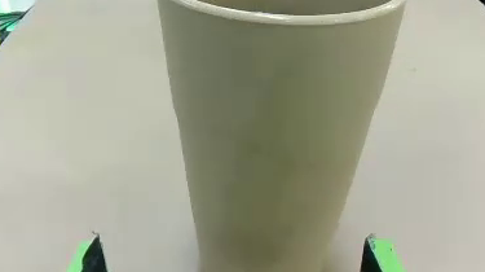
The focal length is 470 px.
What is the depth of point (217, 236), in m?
0.198
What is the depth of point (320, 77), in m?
0.136
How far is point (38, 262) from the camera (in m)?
0.244
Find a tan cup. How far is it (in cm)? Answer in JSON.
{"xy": [281, 27], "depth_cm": 12.5}
